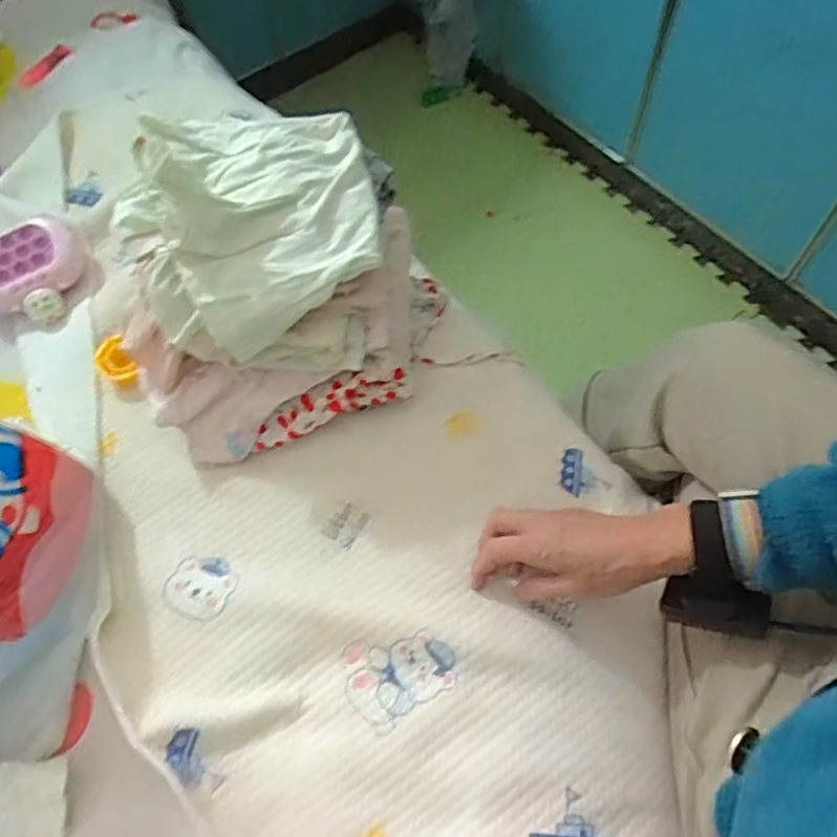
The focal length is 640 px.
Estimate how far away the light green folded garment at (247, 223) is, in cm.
54.0
